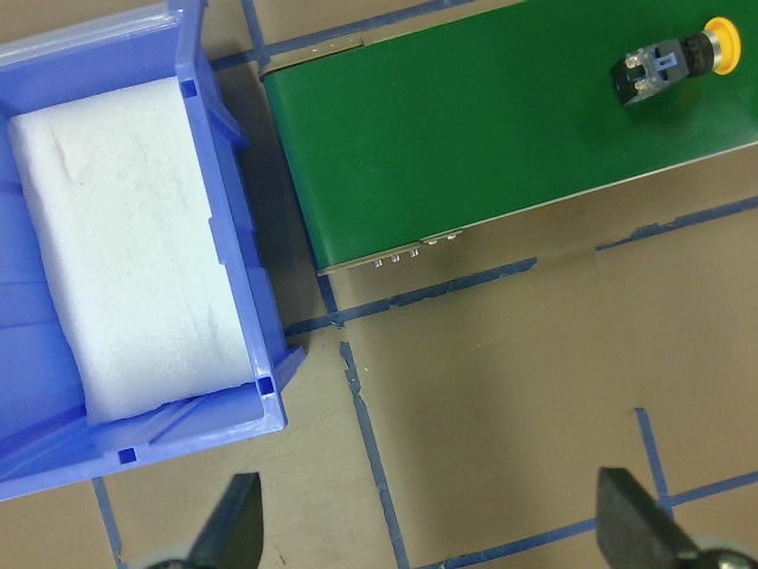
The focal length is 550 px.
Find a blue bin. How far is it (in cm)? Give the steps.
Pixel: (51, 449)
Endpoints: (51, 33), (160, 460)
Span in pixels = √((160 - 51)² + (460 - 33)²) = 441 px
Physical span ≈ 31.5 cm
Distance = focal length × physical span / span in pixels = 550 × 31.5 / 441 = 39.3 cm
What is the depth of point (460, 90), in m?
0.41
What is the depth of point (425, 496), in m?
0.49
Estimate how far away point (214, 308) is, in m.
0.45
